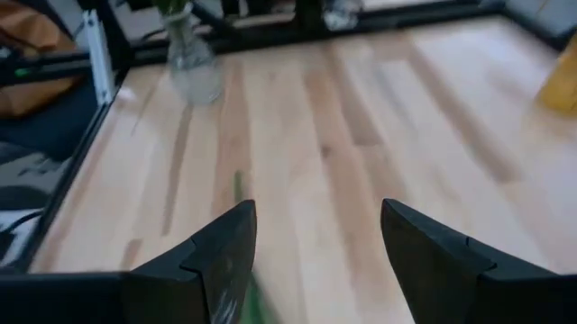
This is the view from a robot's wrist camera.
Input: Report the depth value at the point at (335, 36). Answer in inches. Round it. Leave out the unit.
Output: 22
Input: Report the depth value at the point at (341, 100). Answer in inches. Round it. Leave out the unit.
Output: 17
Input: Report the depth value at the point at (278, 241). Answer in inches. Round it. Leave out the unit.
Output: 12
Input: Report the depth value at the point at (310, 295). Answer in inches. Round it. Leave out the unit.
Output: 10
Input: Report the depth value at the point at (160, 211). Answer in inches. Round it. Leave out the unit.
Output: 13
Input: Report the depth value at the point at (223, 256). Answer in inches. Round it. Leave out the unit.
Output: 3
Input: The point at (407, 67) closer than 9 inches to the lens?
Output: No.
